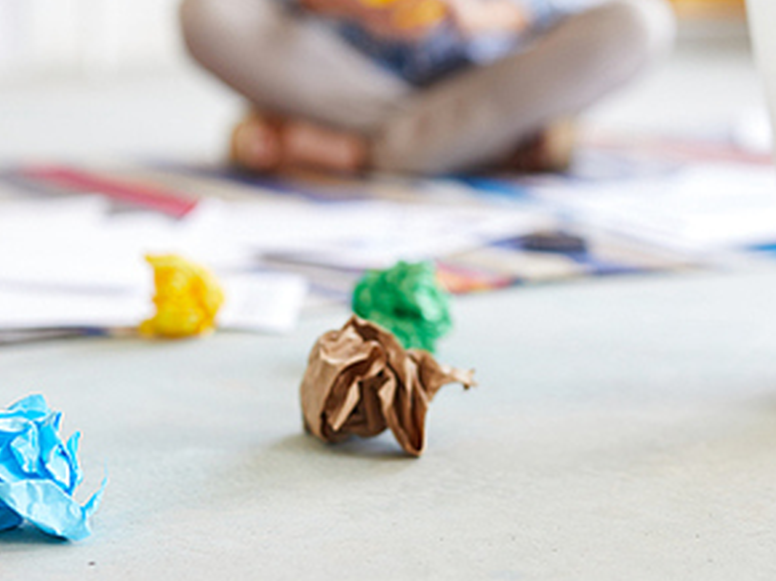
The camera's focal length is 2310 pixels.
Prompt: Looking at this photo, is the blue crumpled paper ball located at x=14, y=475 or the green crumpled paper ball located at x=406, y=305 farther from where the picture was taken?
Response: the green crumpled paper ball

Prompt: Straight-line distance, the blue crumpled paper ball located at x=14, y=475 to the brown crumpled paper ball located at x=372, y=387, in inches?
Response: 8.7 in

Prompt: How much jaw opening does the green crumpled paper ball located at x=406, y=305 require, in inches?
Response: 2.6 in

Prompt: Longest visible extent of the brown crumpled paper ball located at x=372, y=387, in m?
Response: 0.096 m

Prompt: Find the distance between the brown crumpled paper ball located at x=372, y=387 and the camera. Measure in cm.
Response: 130.1 cm

